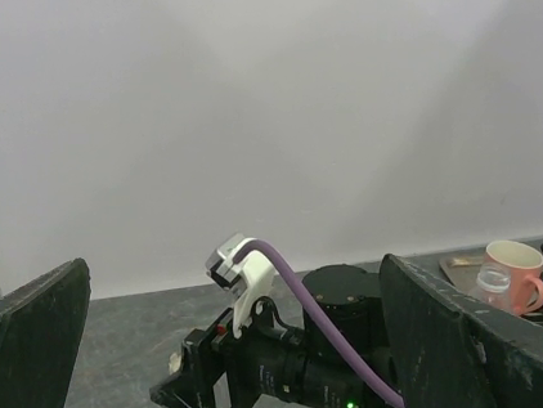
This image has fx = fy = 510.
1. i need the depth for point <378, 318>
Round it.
About 37 cm
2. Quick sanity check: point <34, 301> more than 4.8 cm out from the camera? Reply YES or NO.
YES
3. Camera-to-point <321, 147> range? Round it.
About 89 cm
